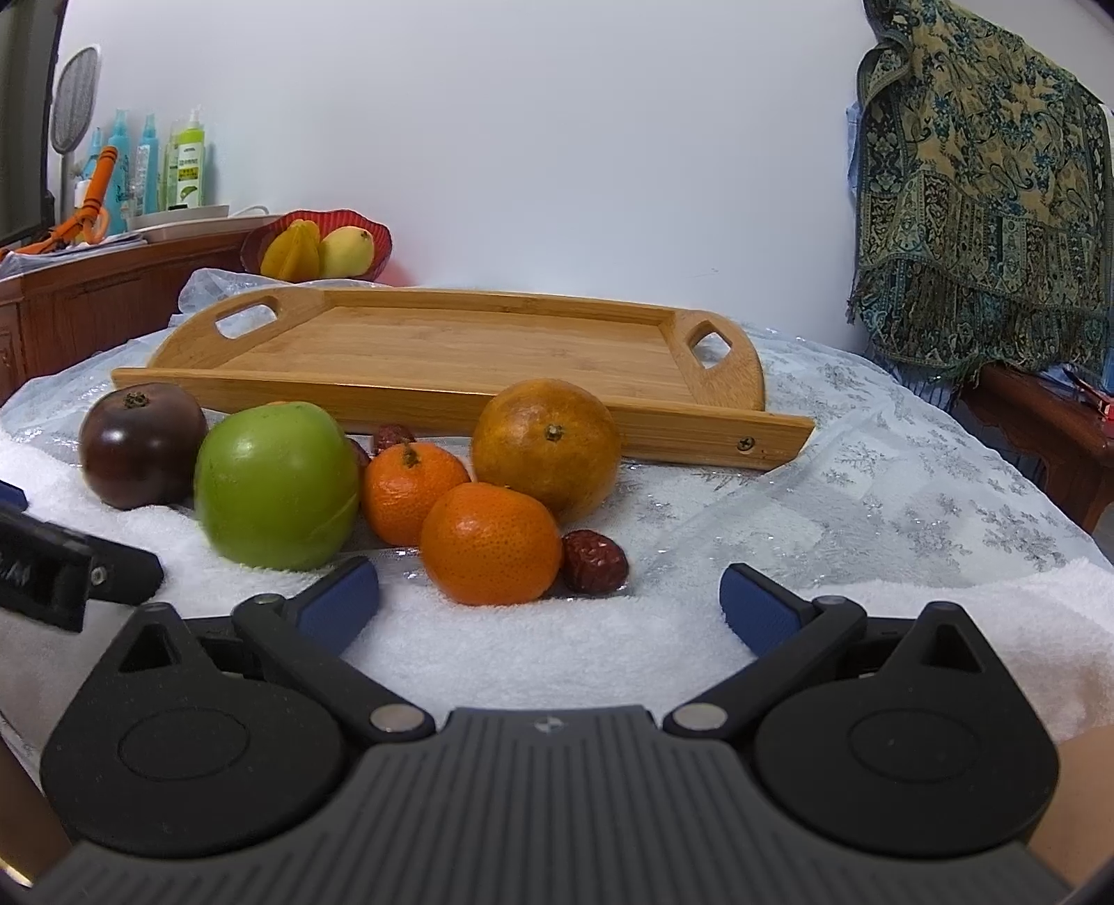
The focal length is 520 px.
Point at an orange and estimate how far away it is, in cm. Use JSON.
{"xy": [489, 541], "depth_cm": 13.8}
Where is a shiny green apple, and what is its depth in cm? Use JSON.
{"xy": [276, 482], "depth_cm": 13.5}
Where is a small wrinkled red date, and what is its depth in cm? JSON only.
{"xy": [593, 567], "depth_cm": 15.2}
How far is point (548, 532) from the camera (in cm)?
14.5
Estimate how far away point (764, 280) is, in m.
0.731
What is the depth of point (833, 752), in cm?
4.6
